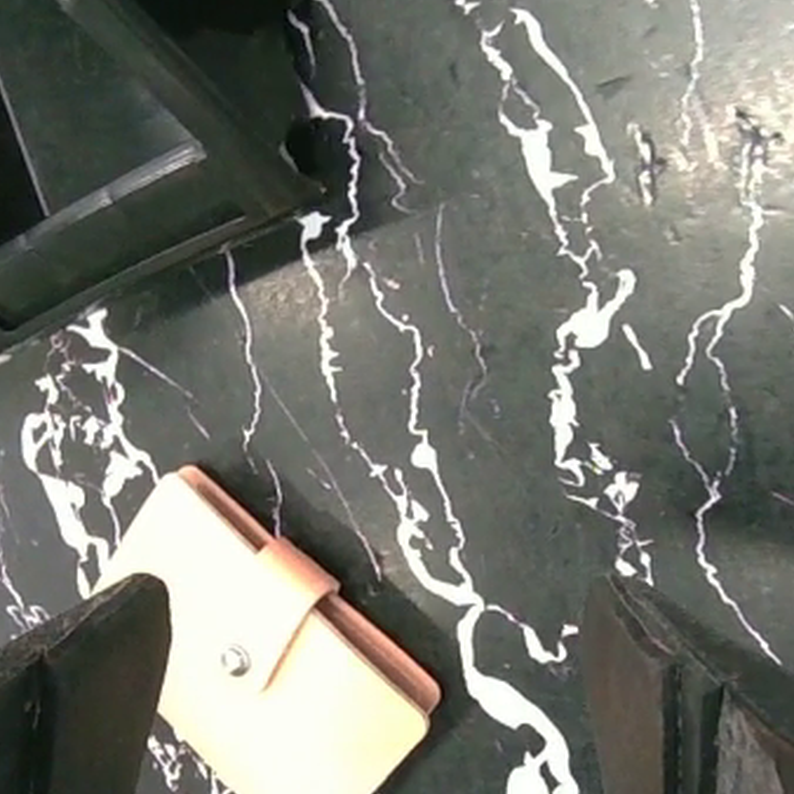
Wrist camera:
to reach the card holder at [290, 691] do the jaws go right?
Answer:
nope
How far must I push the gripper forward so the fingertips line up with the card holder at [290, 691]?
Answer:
1.5 inches
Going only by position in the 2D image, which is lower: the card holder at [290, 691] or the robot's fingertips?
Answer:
the card holder at [290, 691]
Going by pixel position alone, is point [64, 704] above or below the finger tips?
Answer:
below
